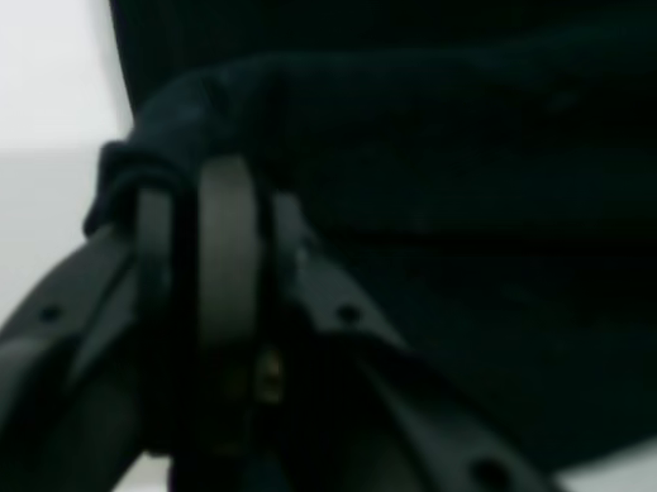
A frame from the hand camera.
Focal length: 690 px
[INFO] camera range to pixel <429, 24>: 7.0 inches
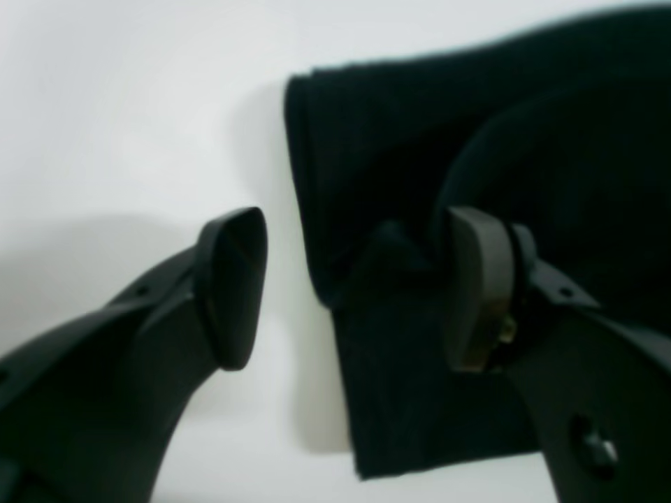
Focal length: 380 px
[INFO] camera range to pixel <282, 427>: 6.7 inches
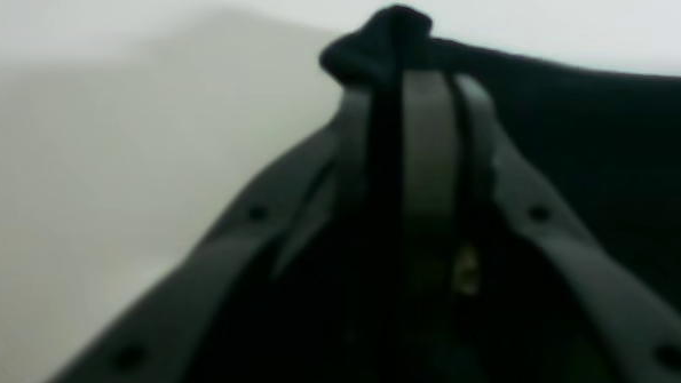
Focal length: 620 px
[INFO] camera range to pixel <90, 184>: 5.7 inches
